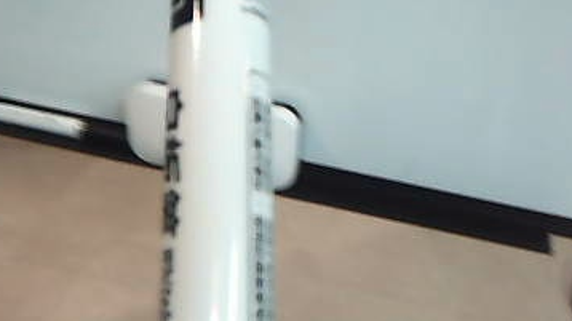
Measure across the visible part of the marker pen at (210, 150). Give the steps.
Actual span ≈ 1.4 cm
Edge pixels: (166, 151), (270, 149)
Span in pixels = √((270 − 166)² + (151 − 149)²) = 104 px
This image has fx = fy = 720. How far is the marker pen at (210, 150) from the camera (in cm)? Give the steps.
Distance = focal length × actual span ÷ span in pixels = 720 × 1.4 ÷ 104 = 9.7 cm
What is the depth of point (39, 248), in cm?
149.1
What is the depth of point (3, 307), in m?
1.35
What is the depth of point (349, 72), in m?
0.48
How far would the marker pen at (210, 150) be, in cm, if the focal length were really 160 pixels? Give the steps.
Distance = focal length × actual span ÷ span in pixels = 160 × 1.4 ÷ 104 = 2.2 cm
